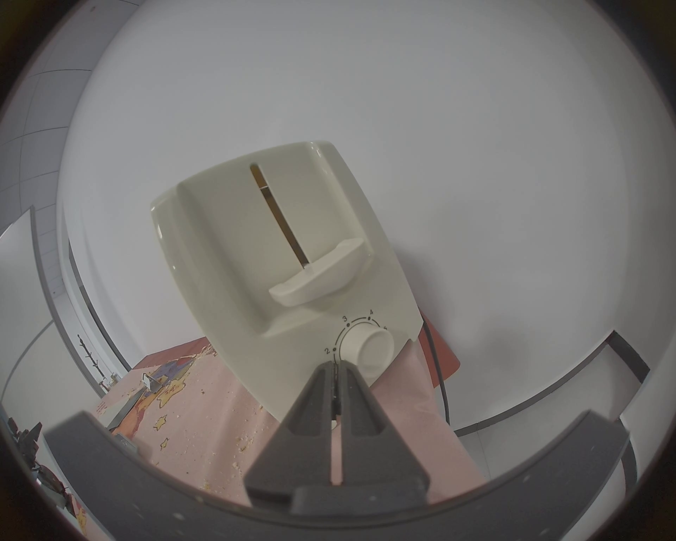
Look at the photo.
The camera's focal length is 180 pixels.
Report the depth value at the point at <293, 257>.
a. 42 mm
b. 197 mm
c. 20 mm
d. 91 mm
d. 91 mm
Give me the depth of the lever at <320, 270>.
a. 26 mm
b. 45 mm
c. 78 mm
c. 78 mm
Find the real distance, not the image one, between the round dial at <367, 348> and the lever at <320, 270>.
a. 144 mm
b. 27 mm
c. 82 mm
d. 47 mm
d. 47 mm
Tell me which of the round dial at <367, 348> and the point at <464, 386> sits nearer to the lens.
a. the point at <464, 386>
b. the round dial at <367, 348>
b. the round dial at <367, 348>
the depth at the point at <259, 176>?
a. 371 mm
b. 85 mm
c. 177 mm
b. 85 mm
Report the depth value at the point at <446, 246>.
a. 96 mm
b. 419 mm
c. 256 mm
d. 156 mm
c. 256 mm
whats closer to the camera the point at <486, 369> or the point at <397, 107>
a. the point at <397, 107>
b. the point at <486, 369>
a. the point at <397, 107>
